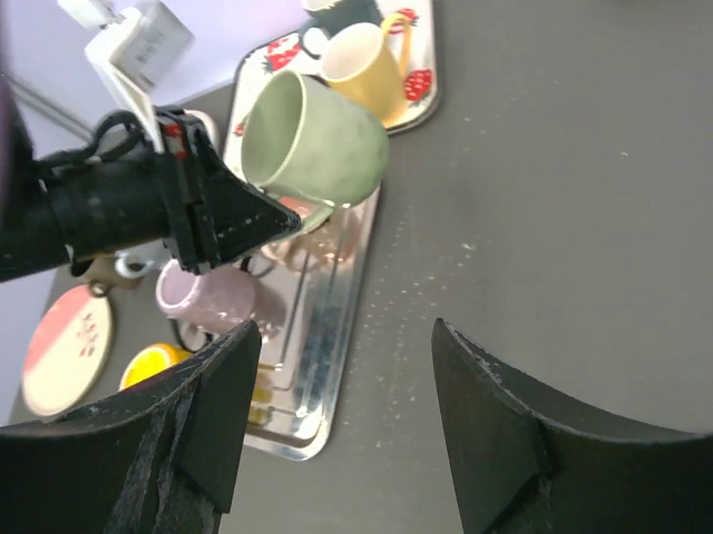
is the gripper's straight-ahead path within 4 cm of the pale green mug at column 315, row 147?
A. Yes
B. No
B. No
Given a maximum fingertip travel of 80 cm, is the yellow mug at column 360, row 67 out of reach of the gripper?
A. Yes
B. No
B. No
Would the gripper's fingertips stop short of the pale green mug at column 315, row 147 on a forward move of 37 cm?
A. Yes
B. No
B. No
